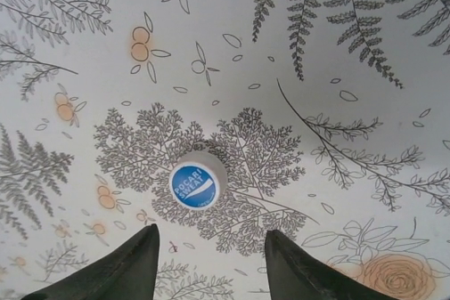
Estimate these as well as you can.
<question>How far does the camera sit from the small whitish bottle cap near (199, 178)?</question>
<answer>18.3 centimetres</answer>
